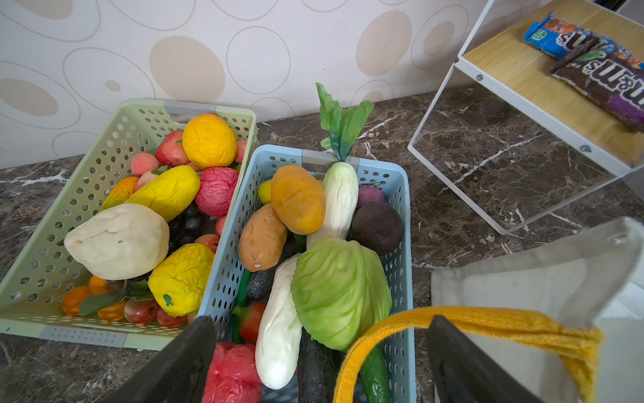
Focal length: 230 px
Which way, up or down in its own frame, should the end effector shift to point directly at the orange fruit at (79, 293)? down
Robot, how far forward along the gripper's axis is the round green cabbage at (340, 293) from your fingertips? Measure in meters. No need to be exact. 0.07 meters
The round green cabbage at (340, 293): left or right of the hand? right
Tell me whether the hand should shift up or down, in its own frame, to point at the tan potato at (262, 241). down
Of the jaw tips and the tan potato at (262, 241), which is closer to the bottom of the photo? the jaw tips
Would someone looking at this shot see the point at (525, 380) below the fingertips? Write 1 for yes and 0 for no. 1
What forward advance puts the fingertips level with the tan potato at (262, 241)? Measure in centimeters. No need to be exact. 14 centimeters
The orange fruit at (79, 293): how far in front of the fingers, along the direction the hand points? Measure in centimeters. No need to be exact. 14 centimeters
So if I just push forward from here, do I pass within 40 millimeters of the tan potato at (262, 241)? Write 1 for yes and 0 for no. 0
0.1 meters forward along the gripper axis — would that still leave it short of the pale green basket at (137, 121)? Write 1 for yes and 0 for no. 1
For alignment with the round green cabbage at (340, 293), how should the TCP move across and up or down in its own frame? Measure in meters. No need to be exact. right: 0.02 meters, down: 0.06 meters
